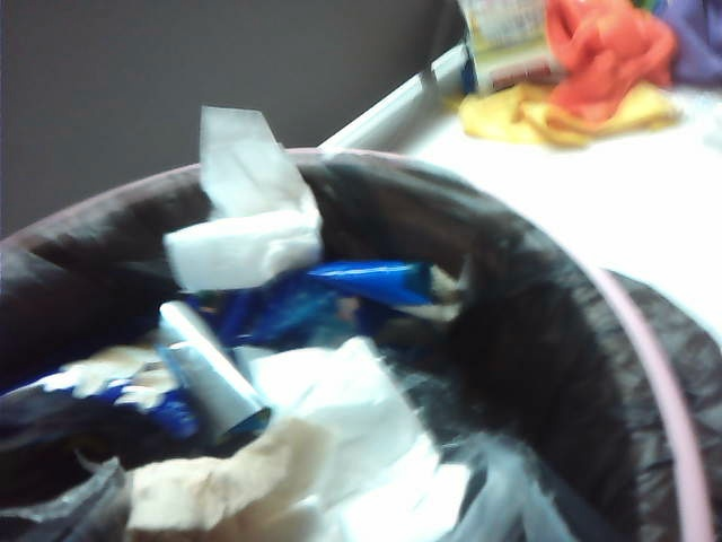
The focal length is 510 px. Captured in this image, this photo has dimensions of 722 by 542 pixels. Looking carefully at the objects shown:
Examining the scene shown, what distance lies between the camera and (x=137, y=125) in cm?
48.3

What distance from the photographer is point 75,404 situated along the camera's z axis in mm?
169

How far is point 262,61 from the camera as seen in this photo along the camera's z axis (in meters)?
0.557

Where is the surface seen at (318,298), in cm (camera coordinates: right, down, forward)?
(-1.8, 0.9, 17.8)

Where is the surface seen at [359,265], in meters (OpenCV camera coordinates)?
(-0.004, -0.002, 0.178)

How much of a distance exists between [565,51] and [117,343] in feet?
1.946

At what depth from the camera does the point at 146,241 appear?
210 mm

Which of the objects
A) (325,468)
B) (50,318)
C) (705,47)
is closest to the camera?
(325,468)

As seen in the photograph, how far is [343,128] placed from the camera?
0.690 m

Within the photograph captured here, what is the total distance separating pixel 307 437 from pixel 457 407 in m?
0.048

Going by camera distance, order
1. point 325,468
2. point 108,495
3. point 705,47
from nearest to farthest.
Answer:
point 108,495 → point 325,468 → point 705,47

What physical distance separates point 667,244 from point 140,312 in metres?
0.461

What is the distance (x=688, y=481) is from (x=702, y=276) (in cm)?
41.6

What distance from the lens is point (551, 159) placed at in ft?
1.979

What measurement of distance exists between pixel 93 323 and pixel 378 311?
0.117 metres

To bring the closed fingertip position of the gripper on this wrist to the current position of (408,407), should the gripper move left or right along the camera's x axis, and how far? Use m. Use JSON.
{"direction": "right", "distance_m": 0.021}

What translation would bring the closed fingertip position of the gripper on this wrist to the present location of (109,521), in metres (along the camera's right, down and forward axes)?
(-0.033, 0.003, -0.011)

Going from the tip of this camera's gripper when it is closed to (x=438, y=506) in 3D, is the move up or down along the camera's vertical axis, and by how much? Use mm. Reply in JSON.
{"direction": "down", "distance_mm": 20}

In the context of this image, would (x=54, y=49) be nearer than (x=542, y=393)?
No

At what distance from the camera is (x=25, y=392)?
16.7cm

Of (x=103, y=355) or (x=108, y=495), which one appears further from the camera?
(x=103, y=355)

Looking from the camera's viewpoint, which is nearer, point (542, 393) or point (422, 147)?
point (542, 393)

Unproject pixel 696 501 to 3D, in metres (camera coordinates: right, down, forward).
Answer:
(0.063, 0.044, 0.099)

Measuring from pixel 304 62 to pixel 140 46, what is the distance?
194mm

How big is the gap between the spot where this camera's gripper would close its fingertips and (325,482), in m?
0.046

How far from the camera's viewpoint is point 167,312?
146 millimetres

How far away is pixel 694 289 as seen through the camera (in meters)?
0.440
